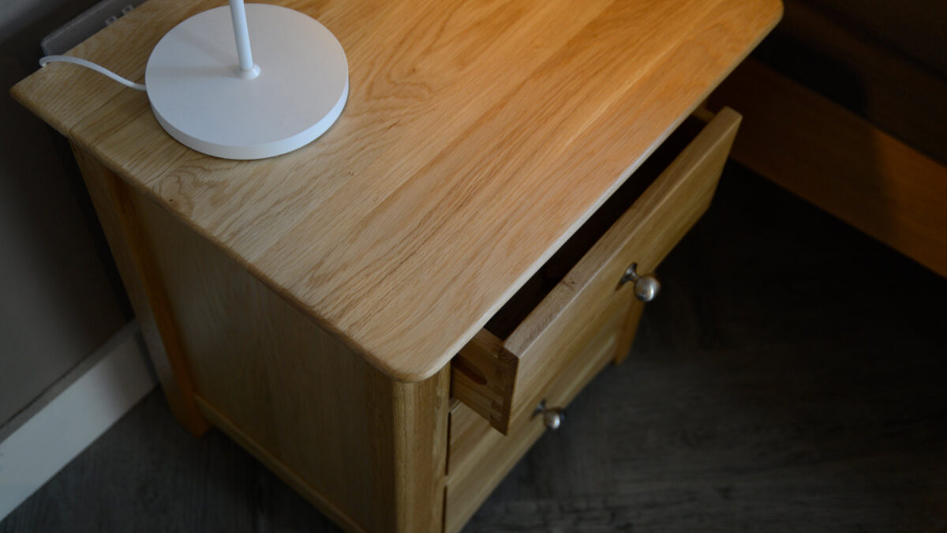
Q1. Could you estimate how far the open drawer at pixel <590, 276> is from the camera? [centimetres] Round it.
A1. 112 cm.

